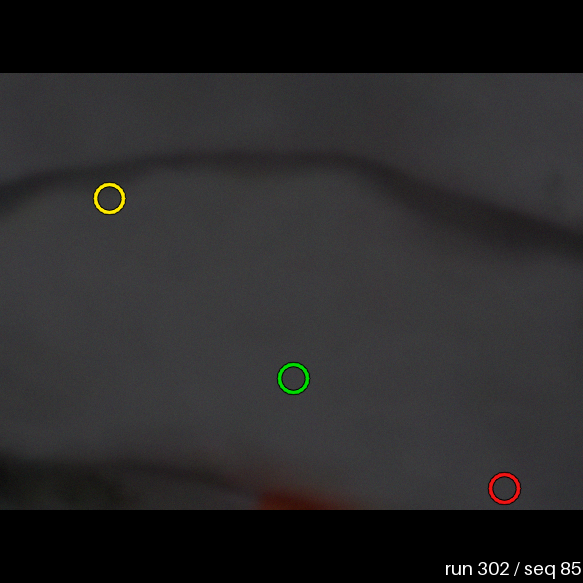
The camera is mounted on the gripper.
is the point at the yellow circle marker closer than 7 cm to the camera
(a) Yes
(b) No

b

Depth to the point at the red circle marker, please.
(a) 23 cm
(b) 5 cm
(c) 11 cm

c

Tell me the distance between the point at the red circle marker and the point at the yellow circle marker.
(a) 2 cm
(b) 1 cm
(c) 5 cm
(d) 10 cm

c

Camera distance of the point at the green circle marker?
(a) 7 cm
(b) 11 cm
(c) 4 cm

b

